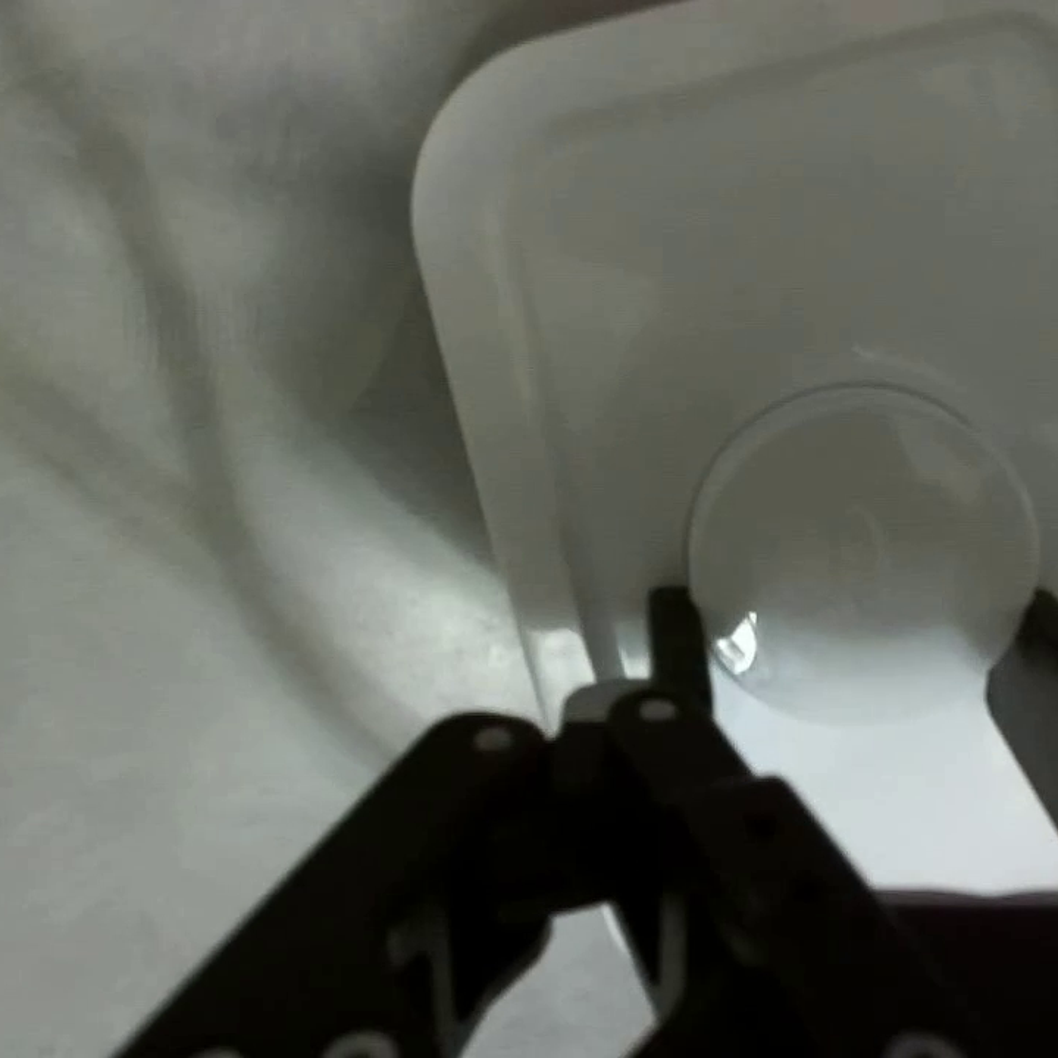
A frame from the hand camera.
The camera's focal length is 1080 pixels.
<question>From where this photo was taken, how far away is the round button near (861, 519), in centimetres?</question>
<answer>About 15.5cm</answer>
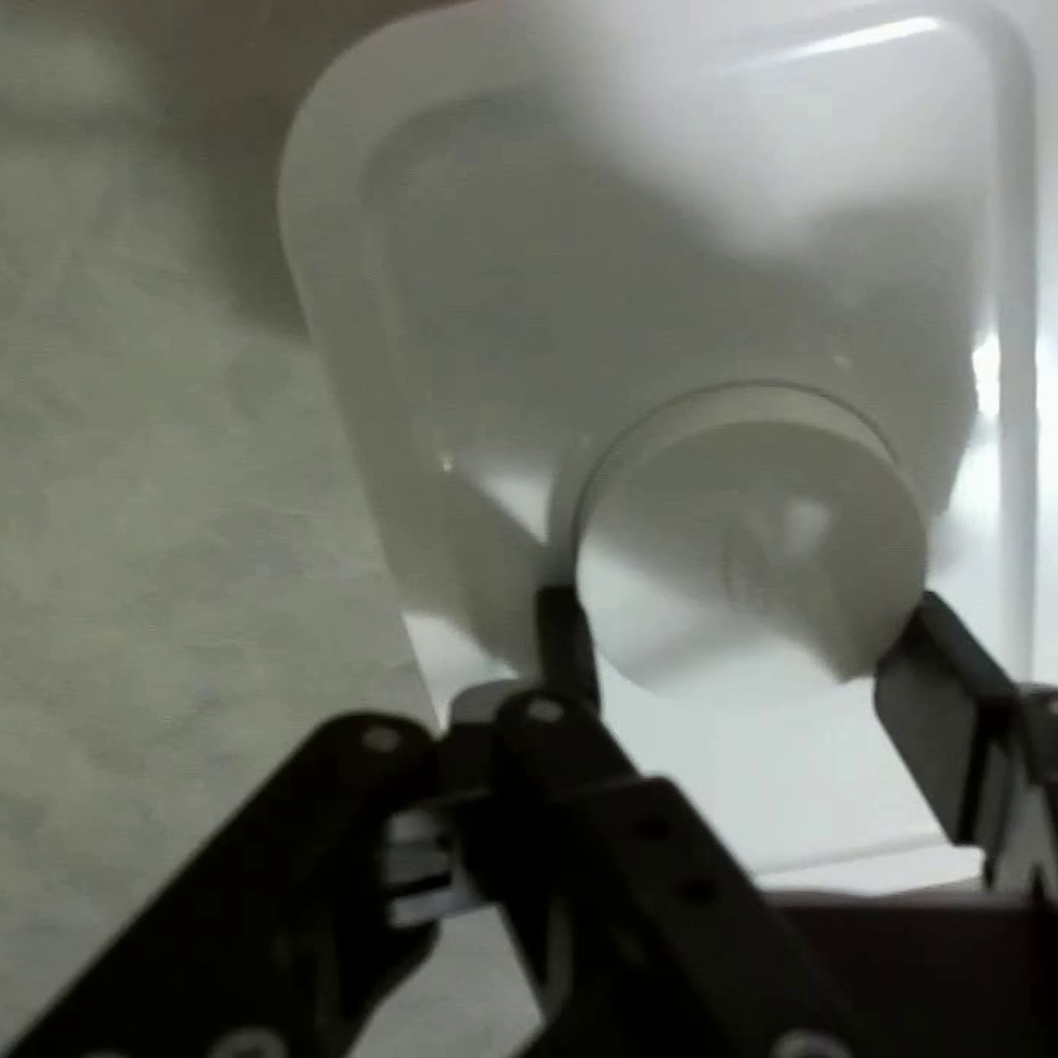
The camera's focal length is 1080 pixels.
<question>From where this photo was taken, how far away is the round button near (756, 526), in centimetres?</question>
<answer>About 15.3cm</answer>
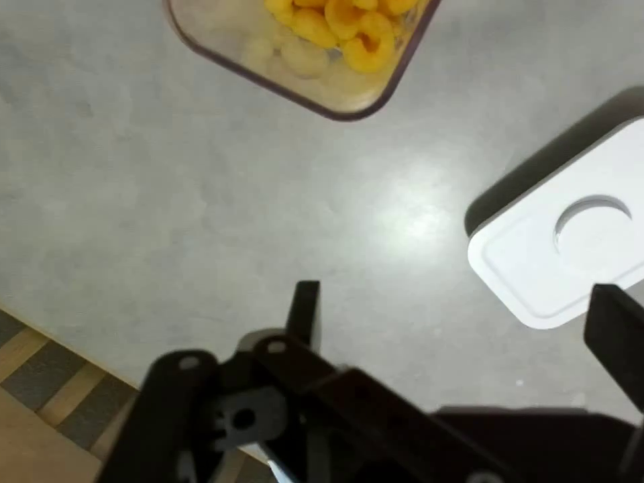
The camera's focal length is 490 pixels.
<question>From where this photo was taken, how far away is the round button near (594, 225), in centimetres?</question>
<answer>About 34.8cm</answer>
